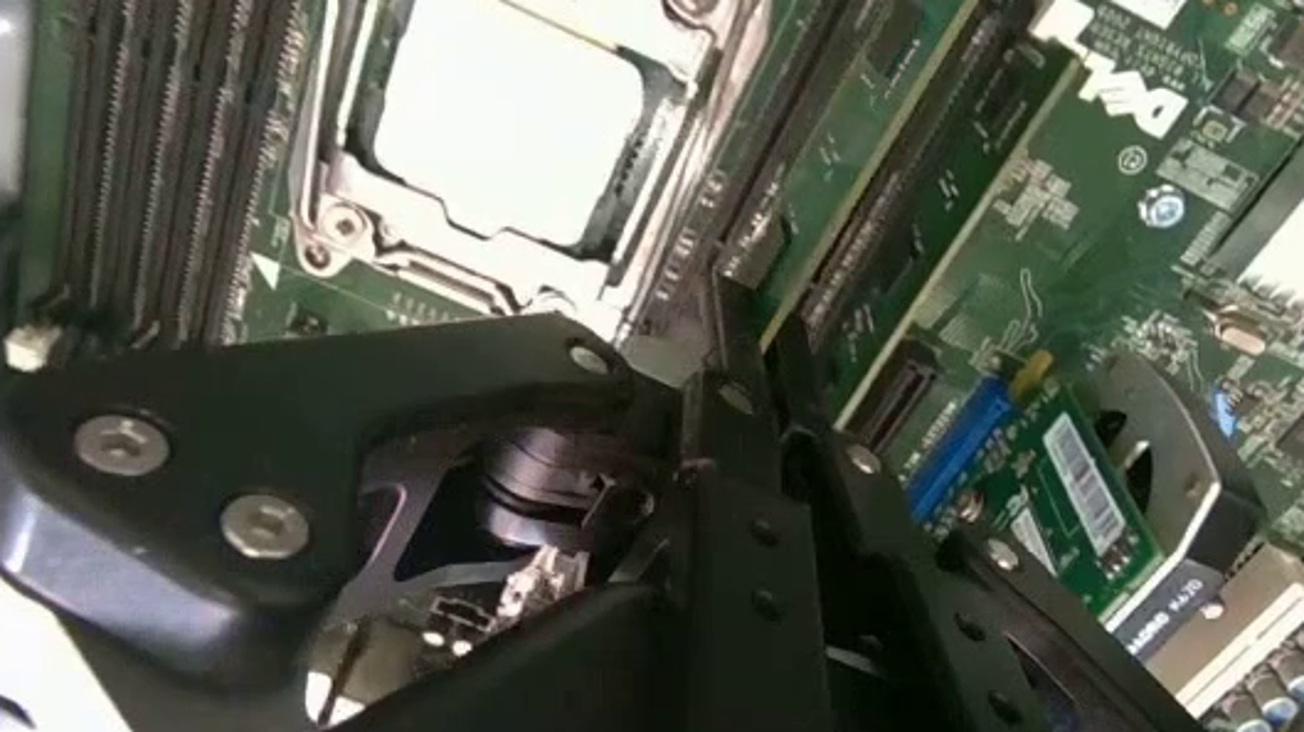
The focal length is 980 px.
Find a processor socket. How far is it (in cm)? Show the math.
Position in the image: (533, 72)
Endpoints: (327, 36), (724, 126)
Size in the image = sqrt((724 - 327)**2 + (126 - 36)**2) = 407 px
Physical size ~ 7.5 cm
Distance = focal length * physical size / size in the image = 980 * 7.5 / 407 = 18.1 cm
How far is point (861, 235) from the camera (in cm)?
19.2
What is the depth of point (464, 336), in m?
0.110
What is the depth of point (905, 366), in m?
0.202
